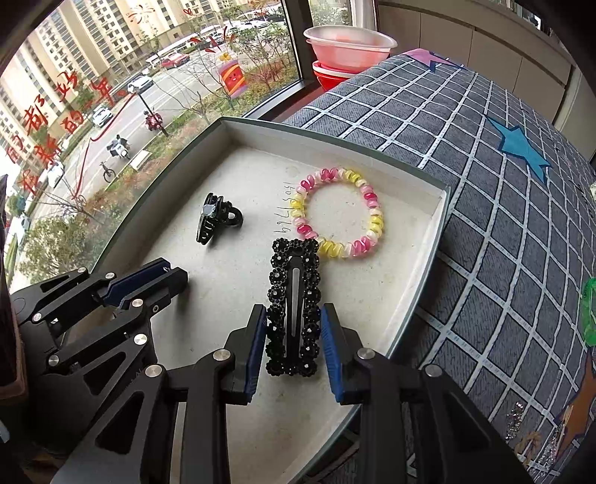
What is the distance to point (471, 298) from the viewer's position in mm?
119

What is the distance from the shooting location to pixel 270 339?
4.79 inches

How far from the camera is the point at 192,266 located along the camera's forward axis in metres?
0.160

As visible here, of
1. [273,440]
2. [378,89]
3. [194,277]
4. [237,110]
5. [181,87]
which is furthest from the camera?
[237,110]

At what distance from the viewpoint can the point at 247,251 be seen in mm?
156

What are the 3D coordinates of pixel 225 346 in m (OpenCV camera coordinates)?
(-0.026, 0.037, 0.084)

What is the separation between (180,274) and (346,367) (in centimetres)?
12.1

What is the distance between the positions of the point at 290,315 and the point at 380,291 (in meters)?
0.056

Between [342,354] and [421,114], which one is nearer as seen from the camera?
[342,354]

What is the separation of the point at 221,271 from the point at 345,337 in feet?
0.322

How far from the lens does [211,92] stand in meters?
0.682

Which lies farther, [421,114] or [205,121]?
[205,121]

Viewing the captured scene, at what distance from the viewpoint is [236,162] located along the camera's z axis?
0.199 m

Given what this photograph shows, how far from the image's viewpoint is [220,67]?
0.631m

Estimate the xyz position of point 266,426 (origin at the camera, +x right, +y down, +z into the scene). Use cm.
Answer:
(-1.5, 10.3, 10.8)

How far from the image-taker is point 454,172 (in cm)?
15.8

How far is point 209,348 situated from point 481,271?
7.70 inches

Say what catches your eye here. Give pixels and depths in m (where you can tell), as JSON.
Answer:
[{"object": "cloth", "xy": [484, 186]}, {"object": "long hair clip", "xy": [294, 309], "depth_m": 0.123}, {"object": "bracelet", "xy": [339, 214]}, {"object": "shallow box", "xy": [441, 231]}]
